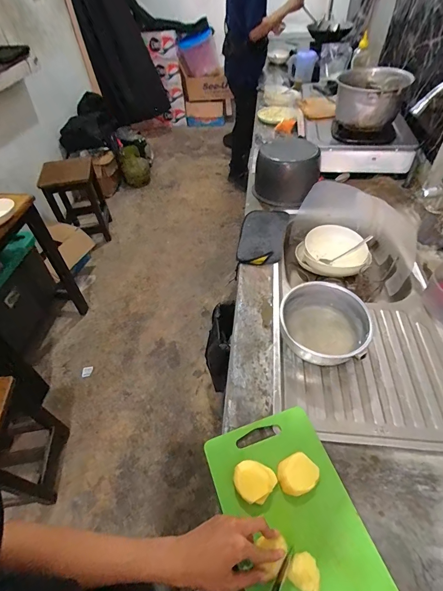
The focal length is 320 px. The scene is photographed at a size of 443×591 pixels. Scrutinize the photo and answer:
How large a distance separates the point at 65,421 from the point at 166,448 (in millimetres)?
447

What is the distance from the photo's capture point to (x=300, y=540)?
48.5cm

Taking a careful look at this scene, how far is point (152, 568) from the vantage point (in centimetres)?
39.6

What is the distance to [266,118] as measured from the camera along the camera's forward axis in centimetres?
147.1

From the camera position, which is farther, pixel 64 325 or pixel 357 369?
pixel 64 325

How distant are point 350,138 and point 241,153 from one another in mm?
1560

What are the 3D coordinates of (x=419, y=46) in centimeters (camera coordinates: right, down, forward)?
(69.3, -86.9, 110.7)

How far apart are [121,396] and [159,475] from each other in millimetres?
388

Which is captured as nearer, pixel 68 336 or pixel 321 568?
pixel 321 568

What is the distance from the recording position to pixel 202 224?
216.2 cm

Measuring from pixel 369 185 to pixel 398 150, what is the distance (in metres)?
0.13

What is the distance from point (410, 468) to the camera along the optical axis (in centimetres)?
54.2

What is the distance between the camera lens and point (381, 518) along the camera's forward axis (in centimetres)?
50.1

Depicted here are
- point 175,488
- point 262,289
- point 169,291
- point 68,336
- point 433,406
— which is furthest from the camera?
point 169,291

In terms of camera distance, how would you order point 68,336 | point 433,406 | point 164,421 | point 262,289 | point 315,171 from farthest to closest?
point 68,336 > point 164,421 > point 315,171 > point 262,289 > point 433,406

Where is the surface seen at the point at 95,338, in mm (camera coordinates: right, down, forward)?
(-663, 225, 1662)

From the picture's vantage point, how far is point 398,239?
85.1 cm

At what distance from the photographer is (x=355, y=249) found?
0.99 metres

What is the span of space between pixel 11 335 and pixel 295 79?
1874mm

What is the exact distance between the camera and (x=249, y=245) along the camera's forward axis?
3.025 ft

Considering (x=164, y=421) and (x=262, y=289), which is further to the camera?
(x=164, y=421)

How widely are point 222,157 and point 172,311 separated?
61.35 inches

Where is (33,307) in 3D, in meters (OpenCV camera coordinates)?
(-0.880, 0.056, 1.479)
